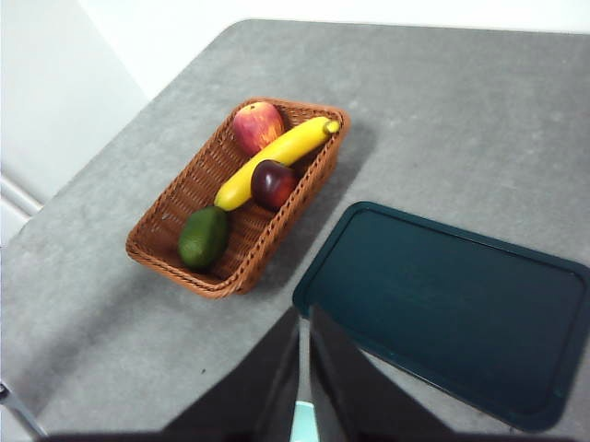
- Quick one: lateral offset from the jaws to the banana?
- The off-center distance of the banana from the gripper centerline is 3.2 cm left.
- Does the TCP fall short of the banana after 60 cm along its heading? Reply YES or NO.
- NO.
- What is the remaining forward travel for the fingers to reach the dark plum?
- Looking down the gripper's axis, the fingertips are behind the dark plum by 37.0 cm.
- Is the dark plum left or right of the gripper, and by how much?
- The left/right gap between the gripper fingers and the dark plum measures 3.3 cm left.
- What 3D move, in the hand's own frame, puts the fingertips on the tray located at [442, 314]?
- Using the gripper's own axes, the move from the fingertips to the tray located at [442, 314] is 13.6 cm right, 16.0 cm down and 24.0 cm forward.
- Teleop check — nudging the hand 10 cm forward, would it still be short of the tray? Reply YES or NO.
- YES.
